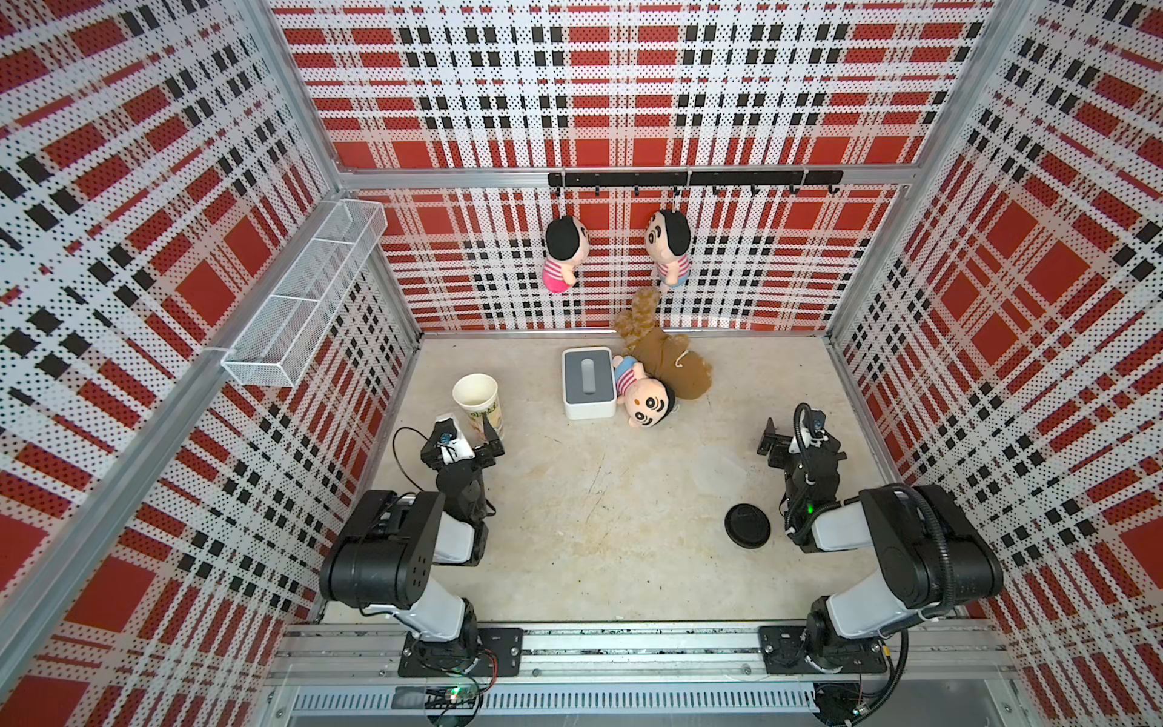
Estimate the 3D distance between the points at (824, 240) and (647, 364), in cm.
52.2
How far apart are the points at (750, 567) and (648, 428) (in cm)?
35.1
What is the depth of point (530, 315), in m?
1.260
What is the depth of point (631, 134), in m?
0.869
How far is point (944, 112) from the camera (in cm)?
83.1
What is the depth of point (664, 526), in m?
0.893
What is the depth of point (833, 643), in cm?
64.7
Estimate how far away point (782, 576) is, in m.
0.836
